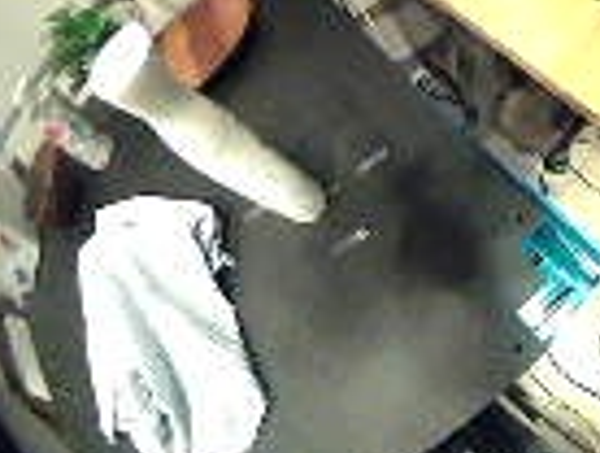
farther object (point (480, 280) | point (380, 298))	point (380, 298)
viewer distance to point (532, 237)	29.4 centimetres
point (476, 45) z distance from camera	57.2 centimetres
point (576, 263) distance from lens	27.7 centimetres
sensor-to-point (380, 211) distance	37.7 centimetres
